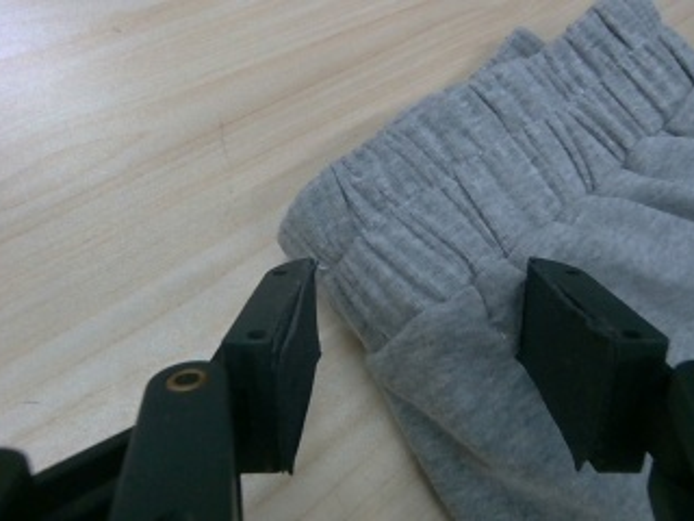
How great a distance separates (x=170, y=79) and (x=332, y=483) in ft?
0.488

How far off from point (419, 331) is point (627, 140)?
123 mm

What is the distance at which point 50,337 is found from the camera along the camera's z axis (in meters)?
0.140

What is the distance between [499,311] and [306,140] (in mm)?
97

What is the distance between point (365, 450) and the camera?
133 millimetres

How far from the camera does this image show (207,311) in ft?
0.478

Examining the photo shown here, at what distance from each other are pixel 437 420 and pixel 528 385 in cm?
2.4

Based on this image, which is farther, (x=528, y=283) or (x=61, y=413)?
(x=61, y=413)

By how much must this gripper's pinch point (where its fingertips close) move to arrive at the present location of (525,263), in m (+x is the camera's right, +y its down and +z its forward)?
(0.030, -0.007, 0.012)

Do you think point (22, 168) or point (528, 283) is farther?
point (22, 168)

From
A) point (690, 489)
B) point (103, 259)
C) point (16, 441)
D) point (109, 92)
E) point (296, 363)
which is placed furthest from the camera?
point (109, 92)

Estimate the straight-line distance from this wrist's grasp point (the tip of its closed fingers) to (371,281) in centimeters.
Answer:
1.9

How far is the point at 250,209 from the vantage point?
16.0cm

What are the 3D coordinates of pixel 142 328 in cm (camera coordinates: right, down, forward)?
(-5.9, 2.0, 14.2)

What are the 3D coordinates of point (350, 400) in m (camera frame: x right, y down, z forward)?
(0.001, 0.039, 0.133)

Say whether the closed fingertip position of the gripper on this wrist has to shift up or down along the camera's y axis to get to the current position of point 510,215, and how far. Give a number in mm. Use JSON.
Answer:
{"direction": "up", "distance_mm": 22}

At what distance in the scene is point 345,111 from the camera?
0.178 m

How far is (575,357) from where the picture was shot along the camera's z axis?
80 mm

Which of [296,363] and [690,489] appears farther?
[296,363]

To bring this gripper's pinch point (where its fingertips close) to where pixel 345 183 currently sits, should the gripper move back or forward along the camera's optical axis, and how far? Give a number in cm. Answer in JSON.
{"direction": "forward", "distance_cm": 3.9}

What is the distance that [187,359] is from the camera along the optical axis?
14.0 centimetres

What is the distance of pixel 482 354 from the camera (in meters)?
0.111

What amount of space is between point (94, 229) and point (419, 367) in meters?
0.110

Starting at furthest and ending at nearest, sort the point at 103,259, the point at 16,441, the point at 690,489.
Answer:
the point at 103,259 → the point at 16,441 → the point at 690,489

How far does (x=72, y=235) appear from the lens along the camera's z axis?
5.96 inches

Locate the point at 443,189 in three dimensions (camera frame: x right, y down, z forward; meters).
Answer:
(0.032, -0.023, 0.155)
